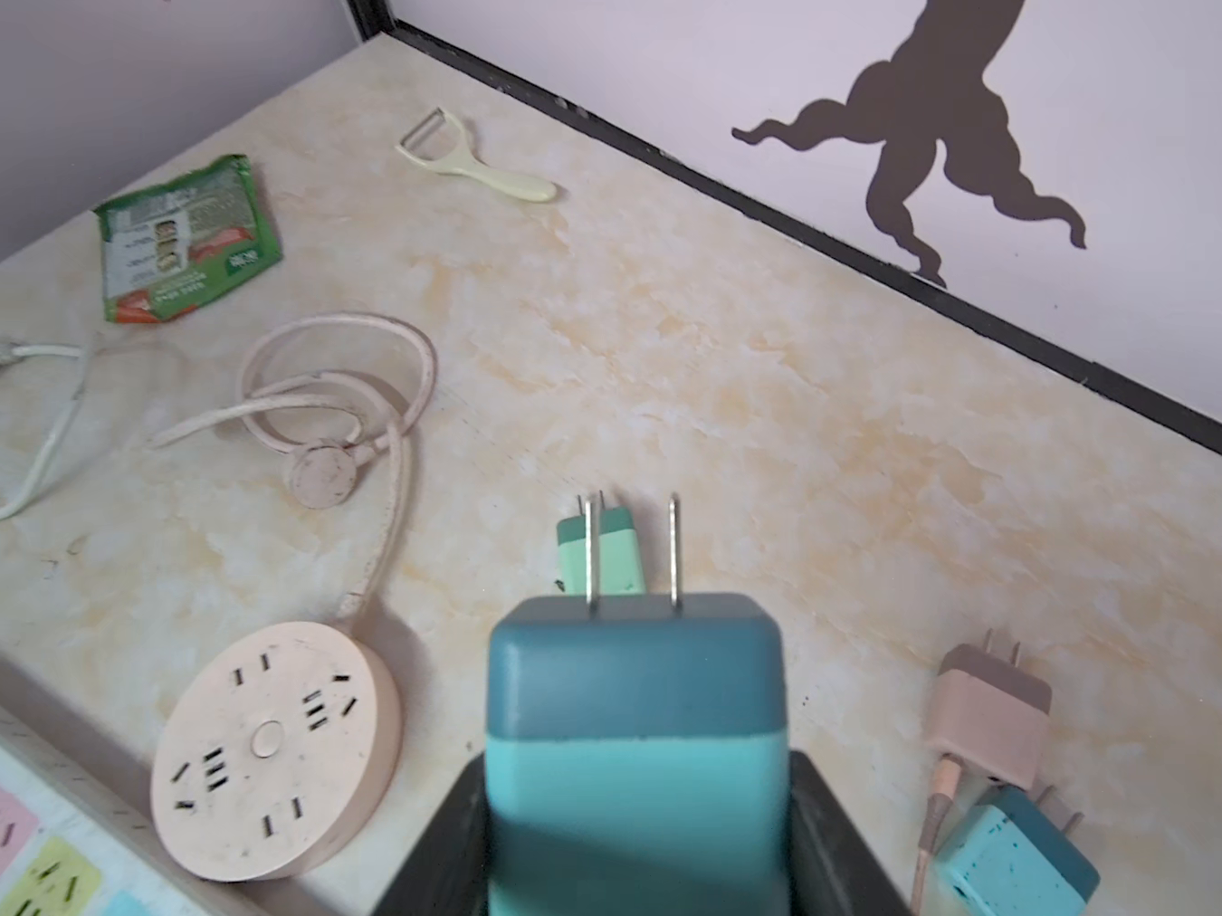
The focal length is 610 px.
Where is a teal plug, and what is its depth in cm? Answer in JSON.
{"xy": [1010, 861], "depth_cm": 23.9}
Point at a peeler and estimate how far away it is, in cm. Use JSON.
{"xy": [521, 186], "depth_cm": 48.9}
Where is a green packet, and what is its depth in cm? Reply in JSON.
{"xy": [189, 238], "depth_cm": 48.0}
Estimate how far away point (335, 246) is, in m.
0.48
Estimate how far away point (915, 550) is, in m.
0.33
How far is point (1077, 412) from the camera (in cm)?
36.8
